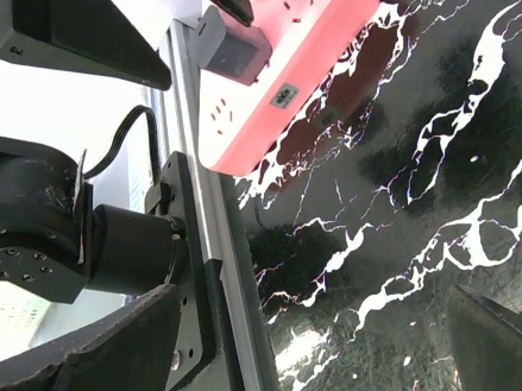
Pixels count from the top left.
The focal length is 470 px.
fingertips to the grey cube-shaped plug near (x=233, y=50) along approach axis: 16 centimeters
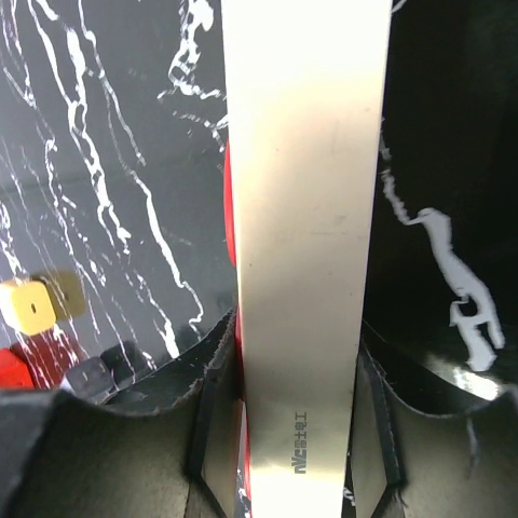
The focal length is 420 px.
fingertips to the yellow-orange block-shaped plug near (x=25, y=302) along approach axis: 12 centimeters
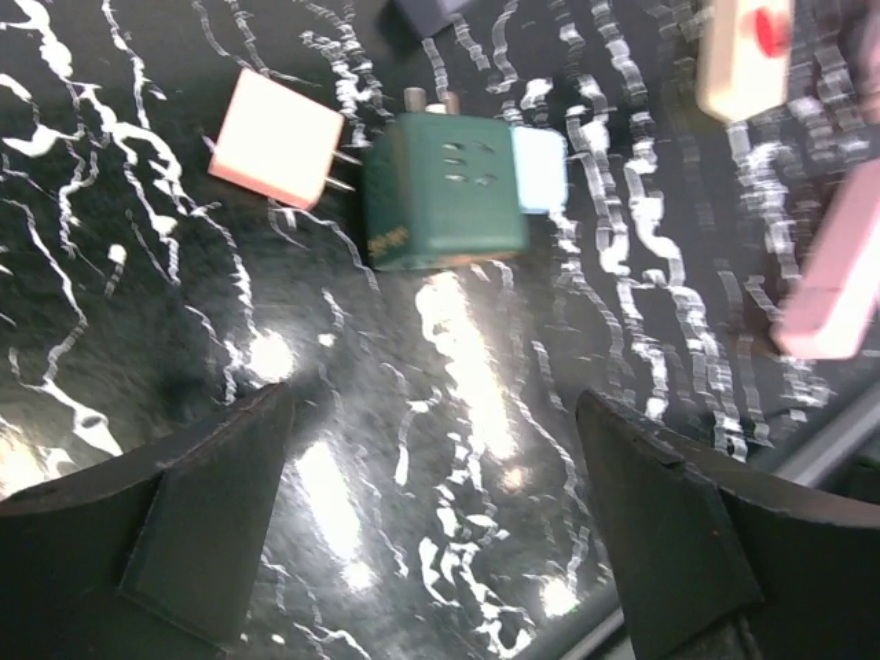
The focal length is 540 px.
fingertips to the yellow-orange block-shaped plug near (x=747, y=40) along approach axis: 31 centimeters
